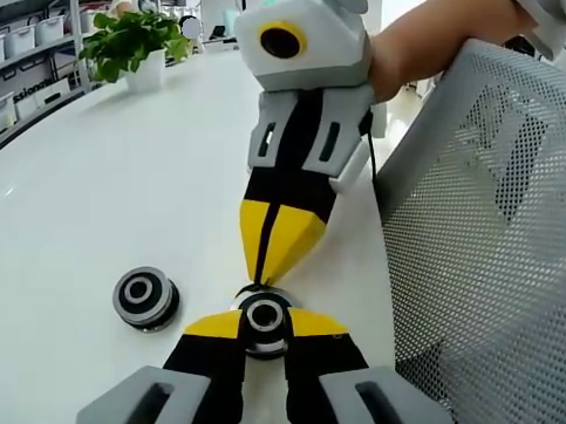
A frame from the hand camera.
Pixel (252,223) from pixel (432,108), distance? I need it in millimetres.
204 millimetres
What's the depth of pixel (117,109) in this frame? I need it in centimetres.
50.6 centimetres
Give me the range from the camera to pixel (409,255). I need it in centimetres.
19.5 centimetres
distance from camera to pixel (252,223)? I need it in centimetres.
14.4 centimetres
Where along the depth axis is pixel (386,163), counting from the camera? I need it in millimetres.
251 millimetres
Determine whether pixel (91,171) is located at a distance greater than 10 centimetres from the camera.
yes
